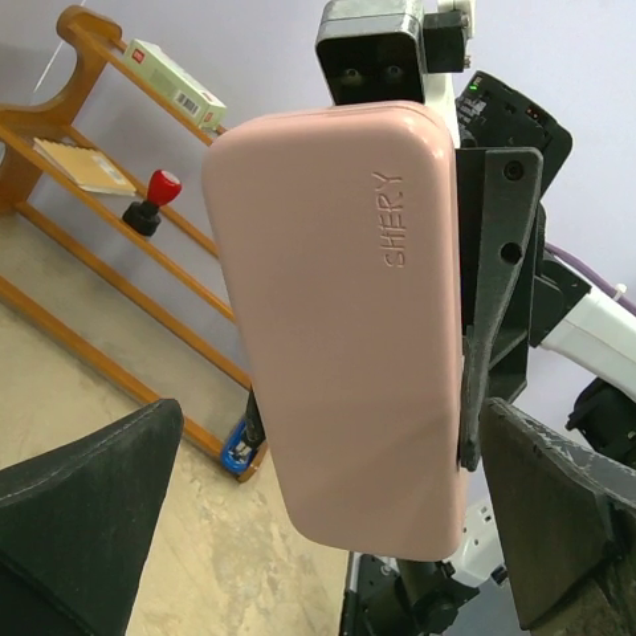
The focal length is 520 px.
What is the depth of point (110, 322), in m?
0.696
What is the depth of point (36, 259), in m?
0.684
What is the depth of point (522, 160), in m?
0.198
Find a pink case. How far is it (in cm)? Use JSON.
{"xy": [330, 202], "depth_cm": 13.5}
